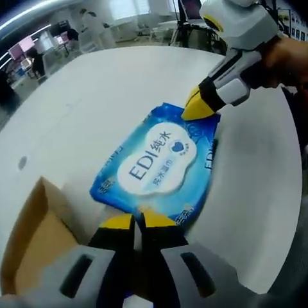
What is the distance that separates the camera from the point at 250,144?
0.616 ft

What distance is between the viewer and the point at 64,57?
1.88 meters

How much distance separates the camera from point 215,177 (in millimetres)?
171

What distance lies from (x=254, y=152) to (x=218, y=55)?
0.45 meters

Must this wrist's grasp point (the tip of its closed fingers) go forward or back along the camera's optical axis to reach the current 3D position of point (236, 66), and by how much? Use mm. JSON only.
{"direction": "back", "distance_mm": 31}

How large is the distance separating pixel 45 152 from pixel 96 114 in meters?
0.15

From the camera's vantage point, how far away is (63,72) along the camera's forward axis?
0.53m

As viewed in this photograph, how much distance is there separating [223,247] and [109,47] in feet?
13.07

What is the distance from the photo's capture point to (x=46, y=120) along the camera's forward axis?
11.82 inches

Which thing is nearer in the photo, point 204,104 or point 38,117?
point 204,104

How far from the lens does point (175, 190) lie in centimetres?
13.6

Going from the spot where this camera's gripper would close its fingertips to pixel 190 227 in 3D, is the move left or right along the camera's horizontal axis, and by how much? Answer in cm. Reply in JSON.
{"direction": "right", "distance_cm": 6.3}

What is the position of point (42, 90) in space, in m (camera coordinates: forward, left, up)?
(0.470, 0.571, 0.341)

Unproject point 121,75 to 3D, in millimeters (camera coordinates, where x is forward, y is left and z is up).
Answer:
(347, 92, 233)

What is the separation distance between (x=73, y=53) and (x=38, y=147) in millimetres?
2967

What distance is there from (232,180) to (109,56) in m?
0.66

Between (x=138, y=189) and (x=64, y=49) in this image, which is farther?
(x=64, y=49)

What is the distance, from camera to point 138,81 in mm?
312

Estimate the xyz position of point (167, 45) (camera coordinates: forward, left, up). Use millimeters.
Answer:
(1744, -287, 1827)

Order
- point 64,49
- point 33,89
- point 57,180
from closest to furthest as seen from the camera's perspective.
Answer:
1. point 57,180
2. point 33,89
3. point 64,49

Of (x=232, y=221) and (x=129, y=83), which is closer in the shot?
(x=232, y=221)

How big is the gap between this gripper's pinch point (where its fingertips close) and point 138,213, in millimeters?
10

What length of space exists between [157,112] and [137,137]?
0.05m

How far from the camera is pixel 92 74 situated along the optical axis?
40.0 centimetres

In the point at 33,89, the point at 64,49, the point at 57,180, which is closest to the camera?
the point at 57,180

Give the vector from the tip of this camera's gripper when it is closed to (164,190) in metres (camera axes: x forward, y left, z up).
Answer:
(0.013, -0.028, 0.012)

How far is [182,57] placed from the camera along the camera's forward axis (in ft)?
1.24
